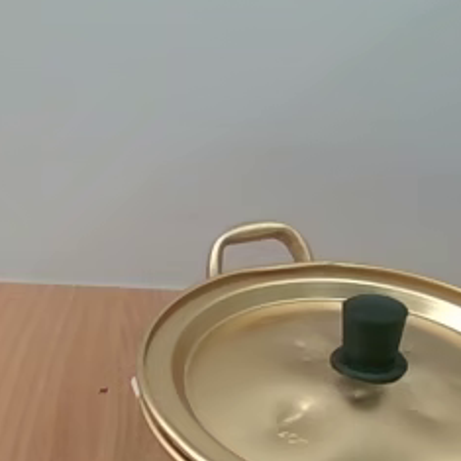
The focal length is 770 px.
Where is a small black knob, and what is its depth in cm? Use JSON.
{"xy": [373, 320], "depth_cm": 26.7}
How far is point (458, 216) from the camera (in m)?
0.468
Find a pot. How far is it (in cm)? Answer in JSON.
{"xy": [383, 440], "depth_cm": 25.3}
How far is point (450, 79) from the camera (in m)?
0.427
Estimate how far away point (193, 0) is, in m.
0.410
